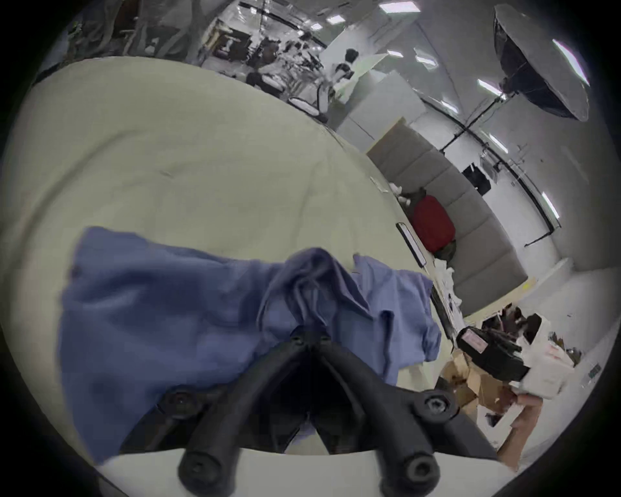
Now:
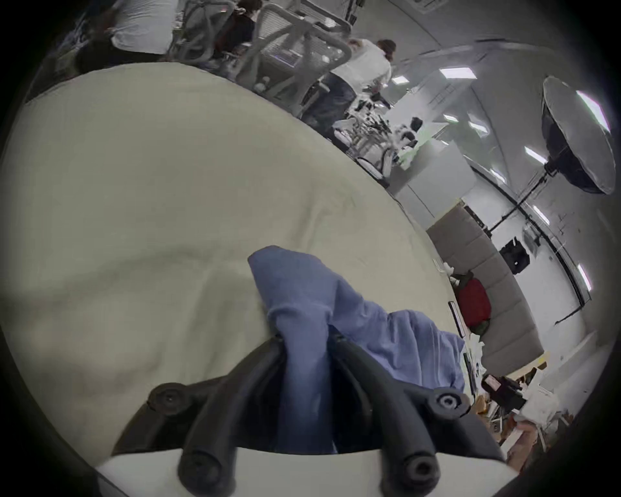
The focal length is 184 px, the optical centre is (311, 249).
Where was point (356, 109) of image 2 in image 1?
[284, 50]
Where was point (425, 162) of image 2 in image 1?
[365, 93]
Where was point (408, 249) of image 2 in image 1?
[316, 160]
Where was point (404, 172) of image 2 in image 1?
[344, 106]
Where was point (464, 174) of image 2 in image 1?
[410, 102]
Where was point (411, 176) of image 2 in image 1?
[351, 108]
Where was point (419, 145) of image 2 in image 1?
[357, 77]
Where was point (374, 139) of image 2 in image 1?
[308, 78]
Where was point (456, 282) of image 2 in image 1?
[407, 202]
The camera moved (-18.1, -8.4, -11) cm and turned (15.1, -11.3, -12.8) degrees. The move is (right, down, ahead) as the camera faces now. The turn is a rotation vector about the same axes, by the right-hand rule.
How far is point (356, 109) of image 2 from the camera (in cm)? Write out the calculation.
Match in image 1: (284, 50)
Lens distortion: too large to triangulate
Depth by eye ≈ 281.7 cm
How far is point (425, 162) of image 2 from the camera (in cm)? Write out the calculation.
Match in image 1: (365, 93)
Lens distortion: too large to triangulate
Depth by eye ≈ 264.8 cm
